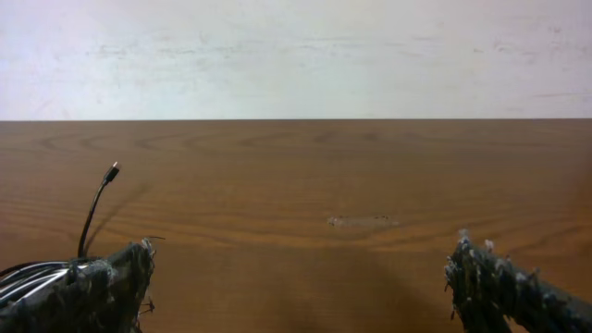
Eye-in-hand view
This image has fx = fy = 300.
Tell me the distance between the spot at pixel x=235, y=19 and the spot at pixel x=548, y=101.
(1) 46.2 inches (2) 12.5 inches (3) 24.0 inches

(3) 24.0 inches

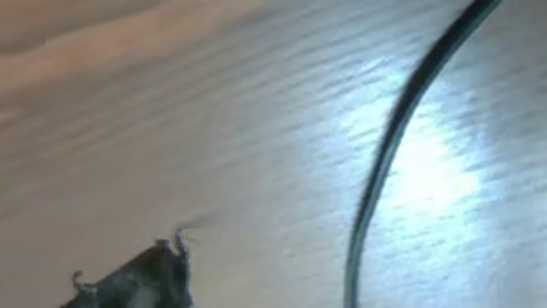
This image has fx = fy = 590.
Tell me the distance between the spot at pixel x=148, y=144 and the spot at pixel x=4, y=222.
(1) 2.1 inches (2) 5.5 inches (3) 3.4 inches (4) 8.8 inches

(3) 3.4 inches

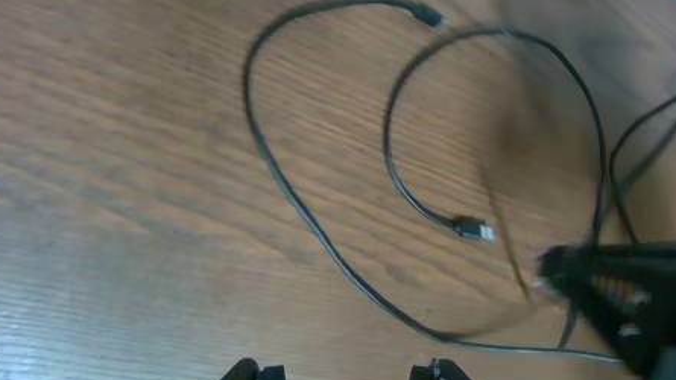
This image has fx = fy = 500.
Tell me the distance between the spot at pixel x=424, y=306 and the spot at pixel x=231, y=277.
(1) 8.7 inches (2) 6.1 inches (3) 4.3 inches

(2) 6.1 inches

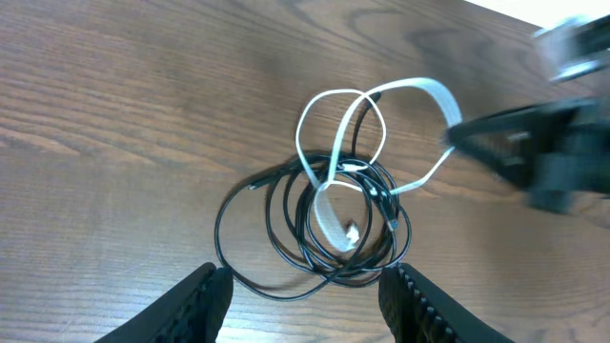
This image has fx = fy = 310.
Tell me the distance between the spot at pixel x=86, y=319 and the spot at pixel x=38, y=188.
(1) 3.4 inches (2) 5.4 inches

(2) 5.4 inches

